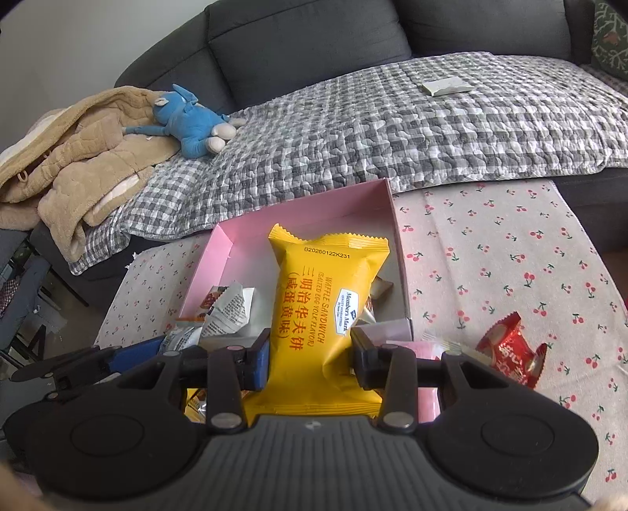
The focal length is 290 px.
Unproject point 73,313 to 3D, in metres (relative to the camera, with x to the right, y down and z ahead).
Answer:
(-1.642, 0.315, 1.497)

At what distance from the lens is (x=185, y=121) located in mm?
677

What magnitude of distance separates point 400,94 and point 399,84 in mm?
82

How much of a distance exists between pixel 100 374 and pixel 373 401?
0.19 metres

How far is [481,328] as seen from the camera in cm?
23.0

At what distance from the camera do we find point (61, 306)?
5.483 ft

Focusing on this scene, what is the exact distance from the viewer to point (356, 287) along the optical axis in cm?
13.6

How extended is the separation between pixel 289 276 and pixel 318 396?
2.21 inches

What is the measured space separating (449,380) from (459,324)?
0.642 feet

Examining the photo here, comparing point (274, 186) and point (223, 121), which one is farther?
point (223, 121)

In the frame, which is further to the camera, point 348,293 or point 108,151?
point 108,151

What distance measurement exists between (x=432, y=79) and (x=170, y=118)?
70.7cm

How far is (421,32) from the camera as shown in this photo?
0.58 metres

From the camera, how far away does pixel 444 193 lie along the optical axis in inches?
14.02

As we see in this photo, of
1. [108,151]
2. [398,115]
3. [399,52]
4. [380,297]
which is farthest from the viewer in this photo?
[108,151]

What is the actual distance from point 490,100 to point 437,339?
0.38 meters

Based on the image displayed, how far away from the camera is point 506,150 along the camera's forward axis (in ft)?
1.02

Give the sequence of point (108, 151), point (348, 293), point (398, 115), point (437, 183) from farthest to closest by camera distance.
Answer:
point (108, 151) > point (398, 115) > point (437, 183) > point (348, 293)

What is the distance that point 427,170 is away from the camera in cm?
34.9

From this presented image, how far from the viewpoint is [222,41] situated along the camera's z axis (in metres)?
0.69

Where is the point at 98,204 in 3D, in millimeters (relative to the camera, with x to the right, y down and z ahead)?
(-587, -173, 634)

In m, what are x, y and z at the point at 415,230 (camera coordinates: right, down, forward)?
(0.124, -0.044, 0.335)

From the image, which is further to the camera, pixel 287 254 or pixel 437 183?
pixel 437 183
